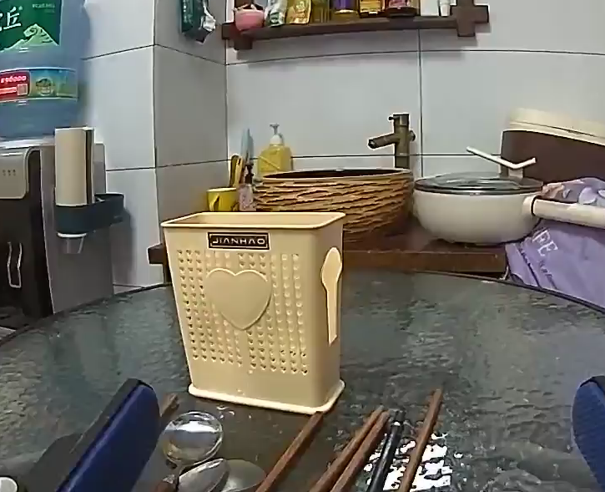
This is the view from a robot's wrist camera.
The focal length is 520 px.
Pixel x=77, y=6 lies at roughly 1088 millimetres from the camera.
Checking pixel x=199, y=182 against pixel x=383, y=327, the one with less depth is pixel x=383, y=327.
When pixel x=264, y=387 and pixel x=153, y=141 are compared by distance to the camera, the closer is pixel x=264, y=387.
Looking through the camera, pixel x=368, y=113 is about 1429 millimetres away.
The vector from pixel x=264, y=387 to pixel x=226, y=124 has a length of 1251 millimetres.
